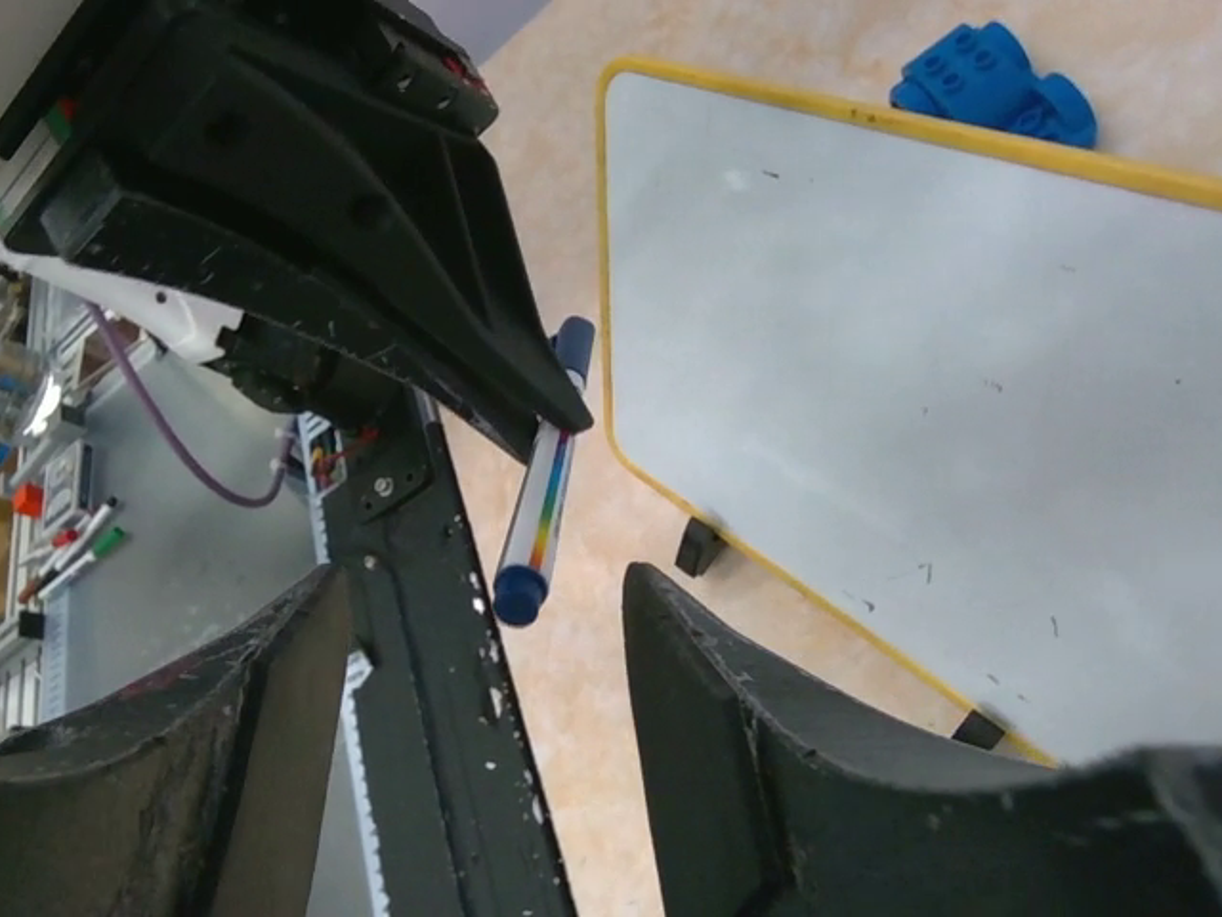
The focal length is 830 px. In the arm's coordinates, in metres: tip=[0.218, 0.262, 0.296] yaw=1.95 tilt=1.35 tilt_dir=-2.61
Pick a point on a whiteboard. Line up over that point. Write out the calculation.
Whiteboard: at (961, 354)
Where the gripper would land: (507, 586)
Offset right in the picture ≈ 0.079 m
Offset up in the picture ≈ 0.092 m
Picture right, in the arm's axes = (cos(yaw), sin(yaw)) = (cos(1.95), sin(1.95)) = (-0.370, 0.929)
Picture up, in the arm's axes = (-sin(yaw), cos(yaw)) = (-0.929, -0.370)
Move = offset right · picture right + offset up · picture up = 0.079 · (-0.370, 0.929) + 0.092 · (-0.929, -0.370) = (-0.115, 0.039) m
Goal = tip + move = (0.218, 0.262) + (-0.115, 0.039) = (0.103, 0.301) m
Distance to move = √((-0.115)² + 0.039²) = 0.121 m
Lined up before moving (within 0.02 m)? 0.121 ≥ 0.02, so no
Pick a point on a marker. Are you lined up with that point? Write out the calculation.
Marker: at (539, 514)
Where the gripper would land: (507, 586)
Offset right in the picture ≈ 0.000 m
Offset up in the picture ≈ 0.018 m
Picture right, in the arm's axes = (cos(yaw), sin(yaw)) = (cos(1.95), sin(1.95)) = (-0.370, 0.929)
Picture up, in the arm's axes = (-sin(yaw), cos(yaw)) = (-0.929, -0.370)
Move = offset right · picture right + offset up · picture up = 0.000 · (-0.370, 0.929) + 0.018 · (-0.929, -0.370) = (-0.017, -0.007) m
Goal = tip + move = (0.218, 0.262) + (-0.017, -0.007) = (0.201, 0.255) m
Distance to move = √((-0.017)² + (-0.007)²) = 0.018 m
Lined up (within 0.02 m)? 0.018 < 0.02, so yes
